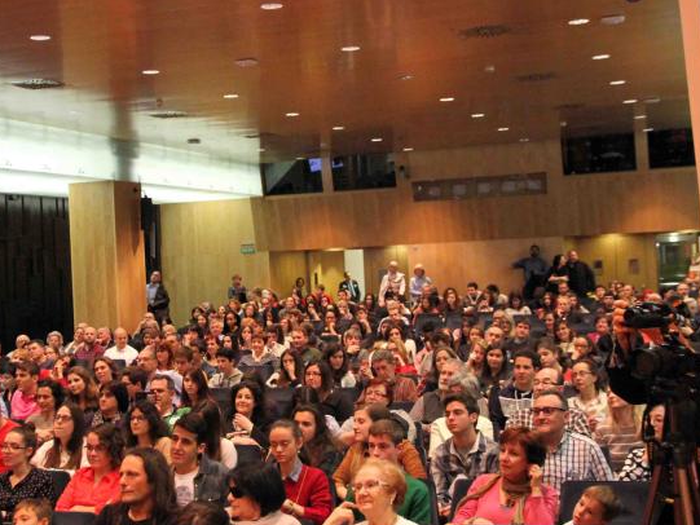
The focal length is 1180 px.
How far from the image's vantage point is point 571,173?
24.8 m

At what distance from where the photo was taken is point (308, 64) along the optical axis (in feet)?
42.8

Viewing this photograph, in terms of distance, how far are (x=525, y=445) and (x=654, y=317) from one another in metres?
2.46

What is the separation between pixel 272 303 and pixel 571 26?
9.85 m

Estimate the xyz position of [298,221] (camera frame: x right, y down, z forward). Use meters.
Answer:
(-1.19, -0.94, 27.11)

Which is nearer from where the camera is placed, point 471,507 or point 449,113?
point 471,507

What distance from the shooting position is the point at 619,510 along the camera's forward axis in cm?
476

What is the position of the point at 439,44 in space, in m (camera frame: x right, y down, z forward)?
(0.92, -2.26, 12.29)

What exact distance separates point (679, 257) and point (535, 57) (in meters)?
14.0

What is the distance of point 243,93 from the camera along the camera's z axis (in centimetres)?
1517

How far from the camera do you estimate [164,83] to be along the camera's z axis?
45.5 ft

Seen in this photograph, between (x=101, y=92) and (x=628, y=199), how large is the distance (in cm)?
1356

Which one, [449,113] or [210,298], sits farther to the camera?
[210,298]

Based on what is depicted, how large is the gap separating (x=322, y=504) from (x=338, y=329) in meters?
11.0

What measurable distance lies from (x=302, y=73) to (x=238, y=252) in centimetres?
1451

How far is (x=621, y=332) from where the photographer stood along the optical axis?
3126mm

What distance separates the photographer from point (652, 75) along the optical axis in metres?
15.8

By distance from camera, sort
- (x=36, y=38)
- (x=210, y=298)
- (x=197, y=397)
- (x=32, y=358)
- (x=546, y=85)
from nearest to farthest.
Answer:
1. (x=197, y=397)
2. (x=36, y=38)
3. (x=32, y=358)
4. (x=546, y=85)
5. (x=210, y=298)

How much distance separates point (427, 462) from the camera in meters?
7.08

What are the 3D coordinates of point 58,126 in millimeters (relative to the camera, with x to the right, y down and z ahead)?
(-4442, -2083, 17859)

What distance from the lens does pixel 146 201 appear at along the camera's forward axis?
2145 centimetres

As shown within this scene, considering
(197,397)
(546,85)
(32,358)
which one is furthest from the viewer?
(546,85)

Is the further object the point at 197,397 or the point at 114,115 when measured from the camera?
the point at 114,115
